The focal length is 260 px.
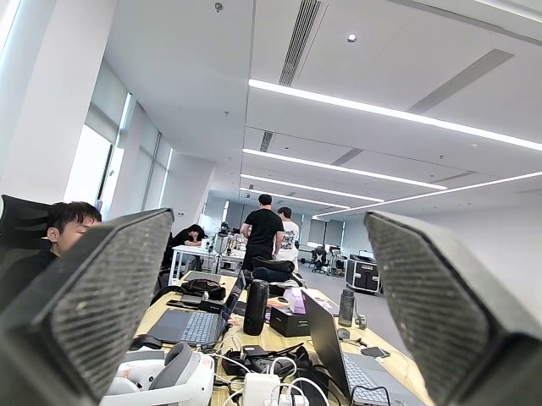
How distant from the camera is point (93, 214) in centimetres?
120.7

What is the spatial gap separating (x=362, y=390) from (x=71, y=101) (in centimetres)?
185.0

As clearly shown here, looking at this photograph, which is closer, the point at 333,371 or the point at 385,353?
the point at 333,371

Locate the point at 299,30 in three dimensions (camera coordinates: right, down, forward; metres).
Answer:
(0.249, -1.506, 2.155)

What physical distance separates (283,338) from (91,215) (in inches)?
40.87

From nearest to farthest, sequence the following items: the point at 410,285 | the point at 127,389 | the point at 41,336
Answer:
the point at 41,336, the point at 410,285, the point at 127,389

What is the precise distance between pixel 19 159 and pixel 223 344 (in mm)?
1208

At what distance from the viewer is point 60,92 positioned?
129.6cm

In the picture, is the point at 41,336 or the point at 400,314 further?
the point at 400,314

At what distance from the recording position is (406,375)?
0.936 metres

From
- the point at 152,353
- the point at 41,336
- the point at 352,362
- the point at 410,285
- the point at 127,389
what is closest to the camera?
the point at 41,336

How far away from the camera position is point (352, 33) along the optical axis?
210.9cm

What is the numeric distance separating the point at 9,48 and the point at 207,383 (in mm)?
1603

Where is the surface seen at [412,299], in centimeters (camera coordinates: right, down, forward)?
(3.8, 2.4, 6.8)

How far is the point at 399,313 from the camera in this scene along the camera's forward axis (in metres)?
0.073

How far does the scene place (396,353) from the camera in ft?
3.735

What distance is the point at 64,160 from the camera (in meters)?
1.407

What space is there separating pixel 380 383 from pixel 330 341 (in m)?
0.234

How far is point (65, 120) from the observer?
1.367 meters

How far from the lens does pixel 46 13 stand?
1.137 meters

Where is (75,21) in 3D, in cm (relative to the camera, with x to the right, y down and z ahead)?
(-99.2, -96.3, 128.9)

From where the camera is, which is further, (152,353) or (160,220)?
(152,353)

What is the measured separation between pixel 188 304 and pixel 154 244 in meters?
1.409
